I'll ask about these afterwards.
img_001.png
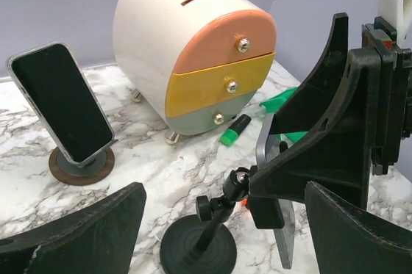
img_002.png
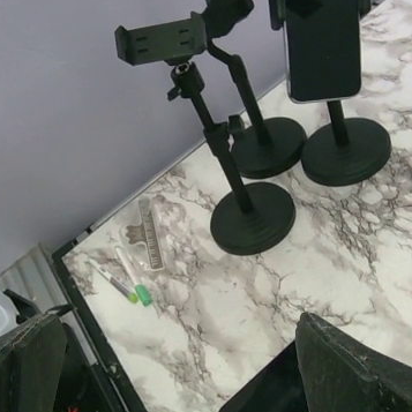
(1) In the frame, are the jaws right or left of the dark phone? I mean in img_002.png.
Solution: left
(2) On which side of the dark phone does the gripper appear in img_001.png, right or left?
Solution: right
